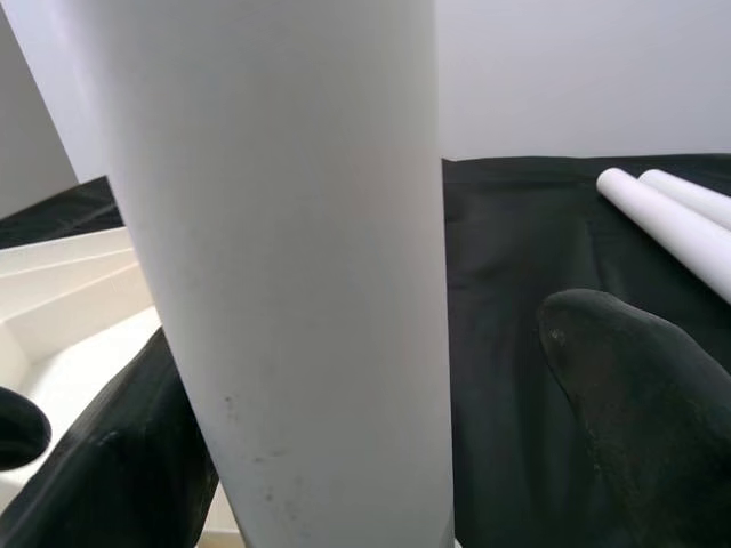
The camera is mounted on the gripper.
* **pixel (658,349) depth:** 6.8 centimeters
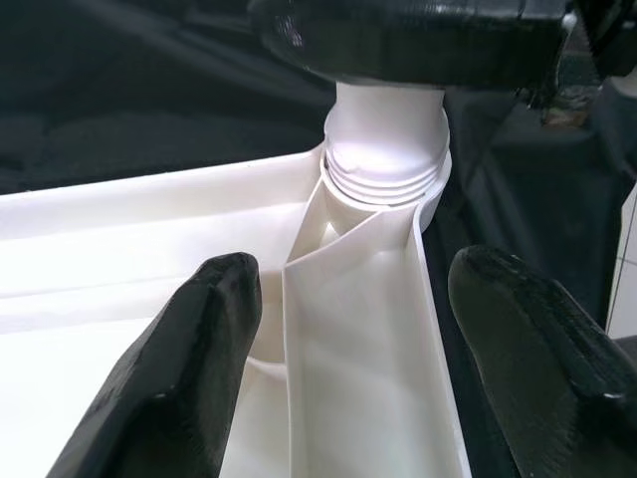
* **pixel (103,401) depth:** 6.0 centimeters
